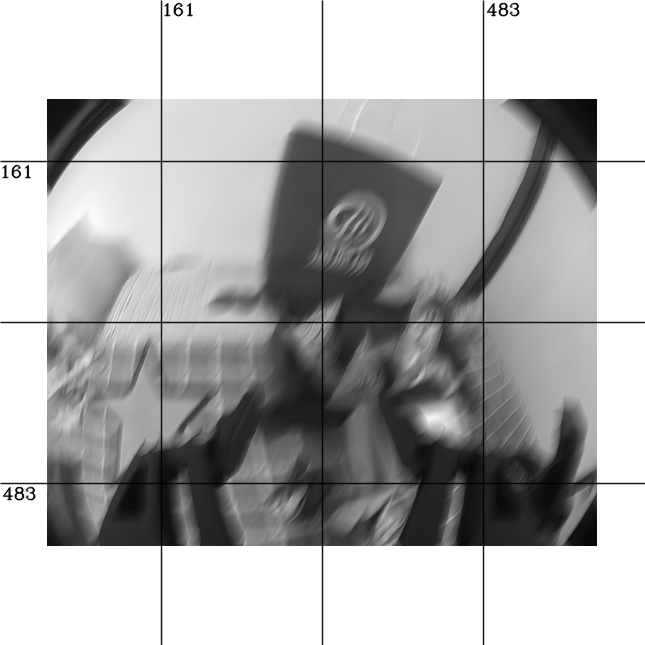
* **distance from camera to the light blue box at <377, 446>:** 7.1 inches
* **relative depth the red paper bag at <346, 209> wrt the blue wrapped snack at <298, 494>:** 3.1 inches
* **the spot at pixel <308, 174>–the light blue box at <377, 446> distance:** 12.0 inches
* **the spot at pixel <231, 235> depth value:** 13.6 inches
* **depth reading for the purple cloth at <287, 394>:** 8.2 inches
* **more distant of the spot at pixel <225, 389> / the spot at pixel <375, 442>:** the spot at pixel <225, 389>
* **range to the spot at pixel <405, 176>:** 8.1 inches
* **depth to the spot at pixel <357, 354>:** 9.6 inches
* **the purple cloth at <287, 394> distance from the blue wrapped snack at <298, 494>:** 4.1 inches
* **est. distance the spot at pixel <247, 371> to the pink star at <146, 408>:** 5.6 inches
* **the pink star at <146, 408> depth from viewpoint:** 7.0 inches
